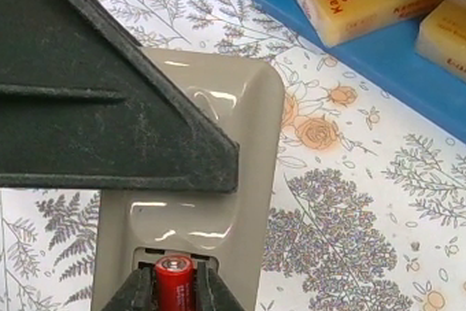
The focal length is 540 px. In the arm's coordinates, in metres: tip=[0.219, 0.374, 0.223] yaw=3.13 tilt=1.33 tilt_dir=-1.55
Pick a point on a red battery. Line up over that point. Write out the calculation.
Red battery: at (173, 269)
Spot straight below the gripper: (173, 282)
Offset right in the picture ≈ 0.001 m
Offset up in the picture ≈ 0.000 m
Picture right, in the arm's axes = (cos(yaw), sin(yaw)) = (cos(3.13), sin(3.13)) = (-1.000, 0.012)
Picture up, in the arm's axes = (-sin(yaw), cos(yaw)) = (-0.012, -1.000)
Move = offset right · picture right + offset up · picture up = 0.001 · (-1.000, 0.012) + 0.000 · (-0.012, -1.000) = (-0.001, 0.000) m
New position = tip + move = (0.219, 0.374) + (-0.001, 0.000) = (0.218, 0.374) m
Distance to move = √((-0.001)² + 0.000²) = 0.001 m
Already lined up (within 0.02 m)? 0.001 < 0.02, so yes
